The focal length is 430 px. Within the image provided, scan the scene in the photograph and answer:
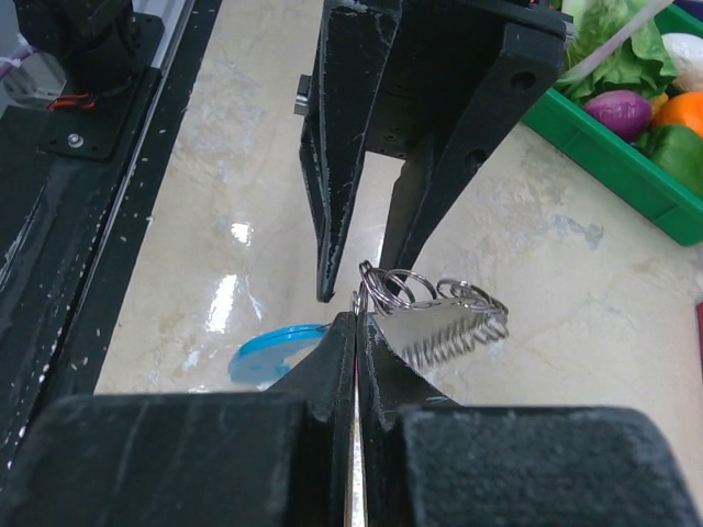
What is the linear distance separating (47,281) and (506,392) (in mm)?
425

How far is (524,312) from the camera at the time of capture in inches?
16.62

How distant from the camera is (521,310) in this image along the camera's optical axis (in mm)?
423

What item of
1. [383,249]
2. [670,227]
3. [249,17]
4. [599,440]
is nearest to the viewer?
[599,440]

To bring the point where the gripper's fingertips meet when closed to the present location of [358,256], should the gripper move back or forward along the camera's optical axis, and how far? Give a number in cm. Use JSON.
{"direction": "forward", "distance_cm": 27.5}

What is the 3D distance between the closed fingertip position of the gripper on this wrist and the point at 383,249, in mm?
61

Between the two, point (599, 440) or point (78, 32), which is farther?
point (78, 32)

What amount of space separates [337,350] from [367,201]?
35.4 cm

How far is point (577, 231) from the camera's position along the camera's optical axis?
18.21 inches

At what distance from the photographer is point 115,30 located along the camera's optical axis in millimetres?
399

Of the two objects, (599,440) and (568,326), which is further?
(568,326)

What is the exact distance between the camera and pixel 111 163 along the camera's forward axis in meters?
0.430

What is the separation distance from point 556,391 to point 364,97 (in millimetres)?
355

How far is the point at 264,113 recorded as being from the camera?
0.475m

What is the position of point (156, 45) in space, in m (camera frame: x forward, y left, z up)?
(0.483, 0.230, 0.254)

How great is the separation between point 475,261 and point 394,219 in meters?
0.260

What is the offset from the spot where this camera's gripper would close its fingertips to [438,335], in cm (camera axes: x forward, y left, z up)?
(2.4, -3.3, -0.8)

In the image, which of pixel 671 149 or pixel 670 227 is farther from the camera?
pixel 670 227

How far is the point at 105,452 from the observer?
0.031m

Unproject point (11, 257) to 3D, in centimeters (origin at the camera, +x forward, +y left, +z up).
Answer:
(38.2, 31.2, 1.1)

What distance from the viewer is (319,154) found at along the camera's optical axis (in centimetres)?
18.6

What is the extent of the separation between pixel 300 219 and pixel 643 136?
0.379m

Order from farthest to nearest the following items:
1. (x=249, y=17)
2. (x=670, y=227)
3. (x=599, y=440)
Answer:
(x=249, y=17)
(x=670, y=227)
(x=599, y=440)

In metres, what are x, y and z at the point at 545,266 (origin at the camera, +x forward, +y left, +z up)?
(0.443, -0.191, 0.004)

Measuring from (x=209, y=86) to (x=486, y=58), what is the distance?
1.407 feet

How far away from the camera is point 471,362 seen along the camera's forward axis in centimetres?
39.8

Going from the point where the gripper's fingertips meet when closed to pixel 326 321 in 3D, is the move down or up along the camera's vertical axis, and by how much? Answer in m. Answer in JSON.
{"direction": "down", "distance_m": 0.029}
